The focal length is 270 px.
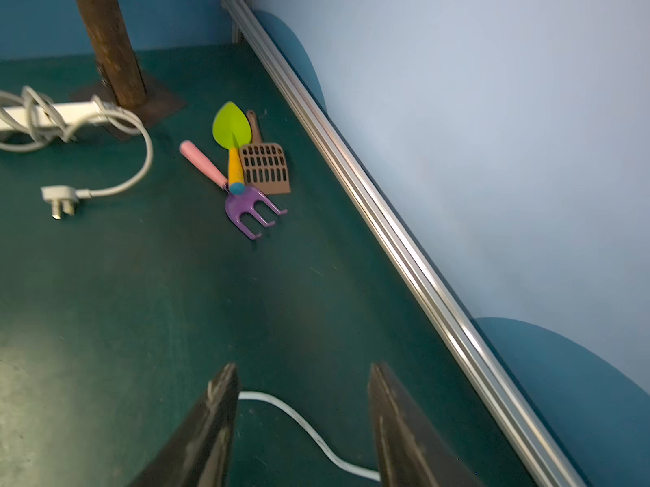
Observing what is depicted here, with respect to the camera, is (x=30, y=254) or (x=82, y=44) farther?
(x=82, y=44)

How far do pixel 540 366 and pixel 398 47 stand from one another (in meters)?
0.42

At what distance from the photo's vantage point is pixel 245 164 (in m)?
0.46

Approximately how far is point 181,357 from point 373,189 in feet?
1.14

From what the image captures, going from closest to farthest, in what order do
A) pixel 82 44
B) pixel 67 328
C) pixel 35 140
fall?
pixel 67 328, pixel 35 140, pixel 82 44

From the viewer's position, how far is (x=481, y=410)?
429 mm

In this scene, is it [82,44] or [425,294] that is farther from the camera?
[82,44]

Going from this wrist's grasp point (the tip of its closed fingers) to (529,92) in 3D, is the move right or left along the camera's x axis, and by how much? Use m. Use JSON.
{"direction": "right", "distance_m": 0.207}

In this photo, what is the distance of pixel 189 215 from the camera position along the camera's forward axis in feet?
1.36

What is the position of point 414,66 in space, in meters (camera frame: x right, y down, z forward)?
(0.116, -0.218, 0.361)

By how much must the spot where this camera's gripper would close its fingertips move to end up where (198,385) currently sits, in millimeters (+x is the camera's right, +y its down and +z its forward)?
(-146, 115, 230)

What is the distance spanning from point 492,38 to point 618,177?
6.54 inches

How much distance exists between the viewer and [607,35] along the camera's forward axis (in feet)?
0.75

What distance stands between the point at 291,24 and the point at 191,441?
648mm

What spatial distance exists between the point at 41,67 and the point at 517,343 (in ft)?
2.90

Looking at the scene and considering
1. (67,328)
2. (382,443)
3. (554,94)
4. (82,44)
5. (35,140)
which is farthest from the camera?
(82,44)

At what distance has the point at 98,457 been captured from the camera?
0.27 meters

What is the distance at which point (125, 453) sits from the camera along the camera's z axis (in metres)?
0.28

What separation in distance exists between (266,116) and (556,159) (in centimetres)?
48.0

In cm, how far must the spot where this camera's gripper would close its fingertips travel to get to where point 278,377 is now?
29.2

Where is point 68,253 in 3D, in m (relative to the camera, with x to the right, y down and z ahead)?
(-0.347, 0.012, 0.339)

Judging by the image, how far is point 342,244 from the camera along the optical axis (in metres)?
0.48

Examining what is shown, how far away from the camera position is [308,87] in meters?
0.54

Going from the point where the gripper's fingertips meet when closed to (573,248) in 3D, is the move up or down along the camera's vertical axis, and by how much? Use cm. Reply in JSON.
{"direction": "up", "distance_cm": 4.1}

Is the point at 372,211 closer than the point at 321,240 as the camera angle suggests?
Yes

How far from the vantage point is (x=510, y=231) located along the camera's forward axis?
33.9 cm

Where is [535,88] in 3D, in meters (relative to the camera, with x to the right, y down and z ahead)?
(0.201, -0.140, 0.275)
